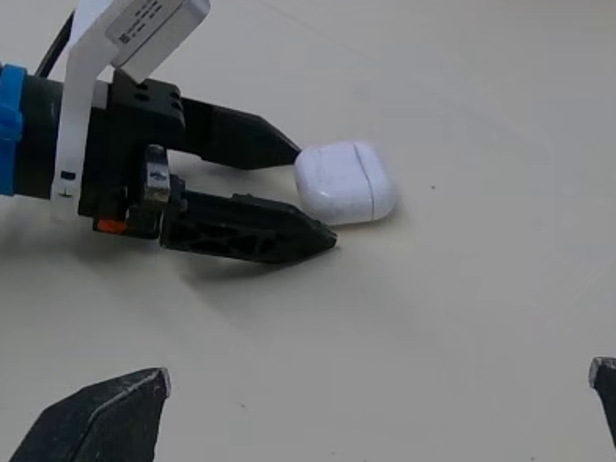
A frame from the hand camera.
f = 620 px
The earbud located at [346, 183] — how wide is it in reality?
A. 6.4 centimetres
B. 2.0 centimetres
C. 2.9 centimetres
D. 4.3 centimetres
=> D
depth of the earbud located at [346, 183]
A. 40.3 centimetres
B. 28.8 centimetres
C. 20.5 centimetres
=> B
